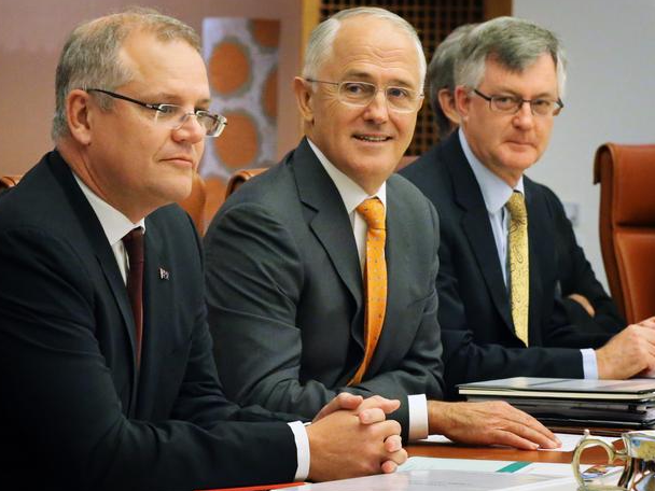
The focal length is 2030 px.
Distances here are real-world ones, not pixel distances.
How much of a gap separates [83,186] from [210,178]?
5.23 meters

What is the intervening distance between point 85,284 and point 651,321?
6.86 ft

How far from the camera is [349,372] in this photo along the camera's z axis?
405cm

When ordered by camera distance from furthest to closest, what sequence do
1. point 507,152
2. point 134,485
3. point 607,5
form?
point 607,5
point 507,152
point 134,485

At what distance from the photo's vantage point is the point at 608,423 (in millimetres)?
3690

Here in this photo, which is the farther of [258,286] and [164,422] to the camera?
[258,286]

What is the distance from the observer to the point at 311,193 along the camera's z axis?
4108 mm

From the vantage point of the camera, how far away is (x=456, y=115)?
19.2ft

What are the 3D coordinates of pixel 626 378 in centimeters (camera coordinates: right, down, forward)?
(66, 29, 449)

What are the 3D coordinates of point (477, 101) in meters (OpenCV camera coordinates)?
(0.40, -0.38, 5.38)

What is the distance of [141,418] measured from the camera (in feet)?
10.4

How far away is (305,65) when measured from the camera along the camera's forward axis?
446 cm

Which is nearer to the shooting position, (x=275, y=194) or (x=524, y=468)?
(x=524, y=468)

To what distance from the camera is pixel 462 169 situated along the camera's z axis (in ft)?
17.2

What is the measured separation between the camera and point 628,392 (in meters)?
3.65

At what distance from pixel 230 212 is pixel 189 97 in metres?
0.90

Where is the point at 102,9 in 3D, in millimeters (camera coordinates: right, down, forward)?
(-787, -829, 7110)

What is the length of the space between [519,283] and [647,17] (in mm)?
4428

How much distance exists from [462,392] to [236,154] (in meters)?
4.65

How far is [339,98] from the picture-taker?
169 inches

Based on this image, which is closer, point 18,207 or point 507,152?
point 18,207

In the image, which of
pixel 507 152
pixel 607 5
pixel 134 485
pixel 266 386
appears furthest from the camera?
pixel 607 5

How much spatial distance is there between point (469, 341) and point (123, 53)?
185 cm
